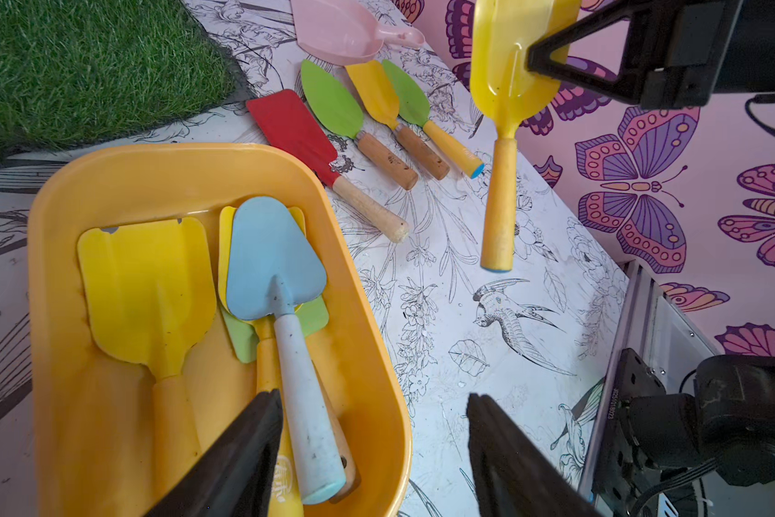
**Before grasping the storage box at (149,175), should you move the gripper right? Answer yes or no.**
No

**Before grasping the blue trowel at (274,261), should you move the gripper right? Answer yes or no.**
No

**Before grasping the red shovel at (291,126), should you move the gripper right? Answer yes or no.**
No

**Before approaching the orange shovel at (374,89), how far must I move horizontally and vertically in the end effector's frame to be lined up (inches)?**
0.1 in left, then 2.5 in up

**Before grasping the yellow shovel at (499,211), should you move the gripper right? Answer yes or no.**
Yes

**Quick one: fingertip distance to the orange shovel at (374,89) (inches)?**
About 15.3 in

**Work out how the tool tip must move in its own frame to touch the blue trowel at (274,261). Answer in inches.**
3.1 in left, then 1.4 in down, then 5.6 in forward

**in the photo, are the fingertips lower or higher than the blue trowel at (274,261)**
Lower

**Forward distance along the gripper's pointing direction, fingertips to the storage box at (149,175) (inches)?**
About 5.5 in

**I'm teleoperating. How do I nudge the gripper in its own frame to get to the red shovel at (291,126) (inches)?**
3.4 in left, then 1.4 in up, then 10.7 in forward

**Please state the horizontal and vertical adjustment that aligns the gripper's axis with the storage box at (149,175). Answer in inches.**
5.9 in left, then 1.1 in up

